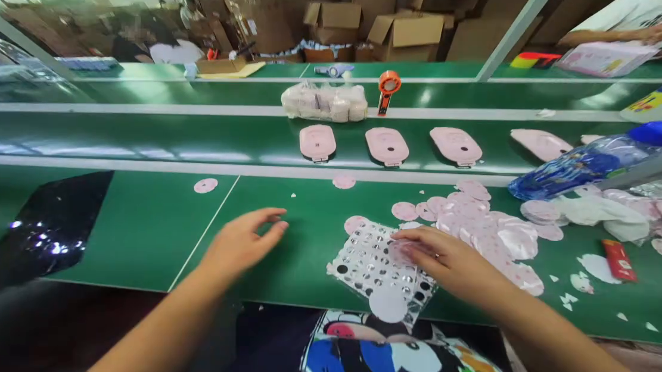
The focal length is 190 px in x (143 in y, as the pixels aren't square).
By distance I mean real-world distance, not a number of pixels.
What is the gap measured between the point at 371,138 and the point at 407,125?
17.0cm

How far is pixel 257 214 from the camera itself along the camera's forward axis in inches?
10.75

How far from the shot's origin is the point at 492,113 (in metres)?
0.61

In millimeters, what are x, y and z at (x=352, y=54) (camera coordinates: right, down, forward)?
(207, -1708, 1760)

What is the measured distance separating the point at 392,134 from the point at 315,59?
1.94m

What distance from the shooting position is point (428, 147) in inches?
19.80

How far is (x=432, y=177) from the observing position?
430mm

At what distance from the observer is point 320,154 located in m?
0.47

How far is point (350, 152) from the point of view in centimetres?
50.7

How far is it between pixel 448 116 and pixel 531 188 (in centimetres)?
40.4

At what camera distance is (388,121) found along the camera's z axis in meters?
0.59

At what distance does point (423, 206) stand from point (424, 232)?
164 millimetres

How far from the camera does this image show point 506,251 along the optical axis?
1.030 feet

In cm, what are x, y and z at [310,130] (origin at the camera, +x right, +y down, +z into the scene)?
(-5.8, -21.1, 53.0)

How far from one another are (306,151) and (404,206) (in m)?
0.30

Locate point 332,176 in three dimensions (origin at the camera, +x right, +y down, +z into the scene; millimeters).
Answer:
(4, -30, 436)

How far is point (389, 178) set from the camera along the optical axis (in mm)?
432

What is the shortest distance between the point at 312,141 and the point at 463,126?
1.617ft
